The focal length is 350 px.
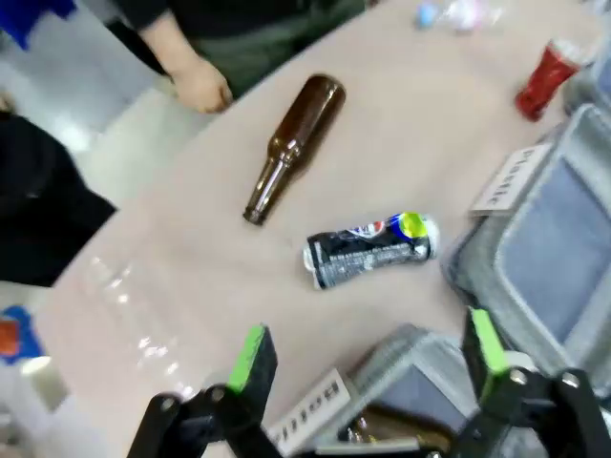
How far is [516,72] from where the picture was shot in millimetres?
426

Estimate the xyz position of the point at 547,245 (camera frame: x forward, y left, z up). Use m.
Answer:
(0.359, -0.301, -0.015)

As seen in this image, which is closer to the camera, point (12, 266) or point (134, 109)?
point (12, 266)

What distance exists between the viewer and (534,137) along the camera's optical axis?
15.78 inches

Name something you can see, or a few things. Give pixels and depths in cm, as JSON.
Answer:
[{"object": "black can", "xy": [371, 250], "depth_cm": 33.2}, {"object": "red can", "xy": [546, 78], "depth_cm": 33.9}]

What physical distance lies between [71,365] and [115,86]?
1695 millimetres

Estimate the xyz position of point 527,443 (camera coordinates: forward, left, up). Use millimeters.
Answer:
(283, -252, -237)

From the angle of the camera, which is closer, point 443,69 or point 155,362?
point 155,362

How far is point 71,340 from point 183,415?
16.24 inches

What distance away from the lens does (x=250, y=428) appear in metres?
0.087

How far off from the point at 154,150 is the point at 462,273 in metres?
1.469

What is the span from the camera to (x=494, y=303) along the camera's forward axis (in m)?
0.292

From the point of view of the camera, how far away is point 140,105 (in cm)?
152.1

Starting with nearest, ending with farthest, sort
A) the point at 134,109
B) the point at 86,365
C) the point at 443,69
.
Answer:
the point at 86,365 → the point at 443,69 → the point at 134,109

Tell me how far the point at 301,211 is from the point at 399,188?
0.119 metres

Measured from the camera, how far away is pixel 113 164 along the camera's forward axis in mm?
1452

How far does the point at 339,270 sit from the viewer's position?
329 millimetres

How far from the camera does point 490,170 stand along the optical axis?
1.294 ft
